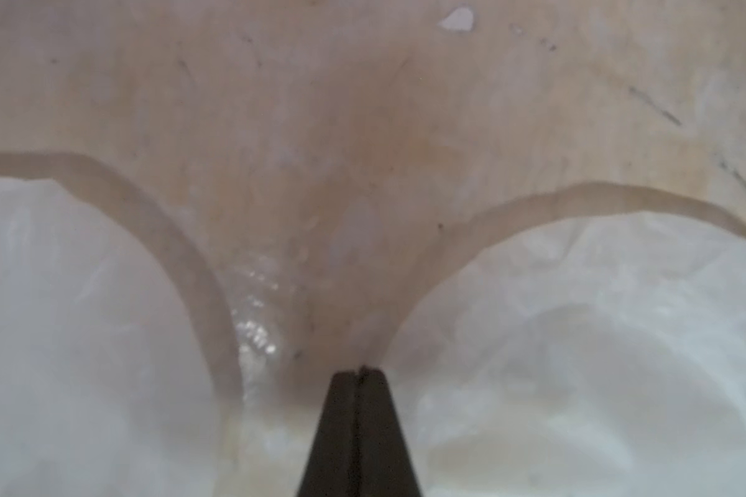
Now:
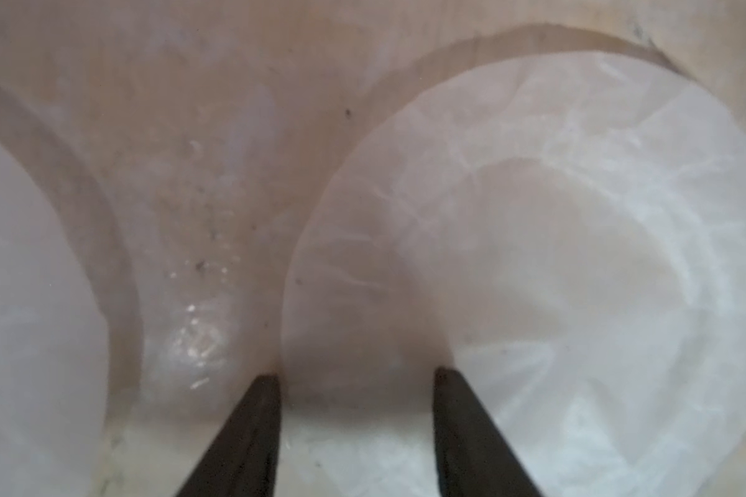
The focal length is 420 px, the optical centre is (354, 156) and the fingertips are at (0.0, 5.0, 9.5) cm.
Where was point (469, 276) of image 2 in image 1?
[529, 415]
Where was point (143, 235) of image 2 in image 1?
[251, 323]
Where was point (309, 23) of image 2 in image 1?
[409, 146]
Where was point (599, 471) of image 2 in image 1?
out of view
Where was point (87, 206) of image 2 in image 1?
[206, 295]
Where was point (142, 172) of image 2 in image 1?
[254, 268]
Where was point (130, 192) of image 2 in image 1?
[242, 285]
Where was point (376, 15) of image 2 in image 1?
[471, 140]
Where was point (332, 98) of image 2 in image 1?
[426, 212]
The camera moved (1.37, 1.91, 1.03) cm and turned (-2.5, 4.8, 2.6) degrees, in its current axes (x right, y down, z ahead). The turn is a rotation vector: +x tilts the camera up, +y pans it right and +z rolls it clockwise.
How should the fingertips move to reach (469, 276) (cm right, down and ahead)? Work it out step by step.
Match in image 1: (529, 415)
Lens distortion: small, but non-square pixels can throw off triangulation
Depth by eye ≈ 9.6 cm
Right of the camera ≈ 2.6 cm
Down from the camera ≈ 2.6 cm
Offset = (right, down, depth) − fingertips = (2.6, 2.6, 9.6) − (0.0, 5.0, 9.5) = (2.6, -2.4, 0.1) cm
Is that point where the fingertips would close? no
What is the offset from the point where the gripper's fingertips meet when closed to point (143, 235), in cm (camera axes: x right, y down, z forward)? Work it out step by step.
Match in image 1: (251, 323)
Lens distortion: small
With the camera's turn undone = (251, 323) rotated by (2.5, -4.8, -2.6) degrees = (222, 311)
Parallax in x = 222 − 143 = 79 px
Pixels from centre = 222 − 354 = -132 px
Depth = (focal length × move right − pixels from centre × move ahead) ÷ parallax = (420 × 1.37 − (-132) × 1.03) ÷ 79 = (575.4 − (-135.96)) ÷ 79 = 711.36 ÷ 79 = 9.0 cm
Right of the camera = (x − centre x) × depth ÷ focal length = (143 − 354) × 9.0 ÷ 420 = -4.5 cm
Down from the camera = (y − centre y) × depth ÷ focal length = (235 − 156) × 9.0 ÷ 420 = 1.7 cm
Offset = (right, down, depth) − fingertips = (-4.5, 1.7, 9.0) − (0.0, 5.0, 9.5) = (-4.5, -3.3, -0.5) cm
Is that point where the fingertips would close? no
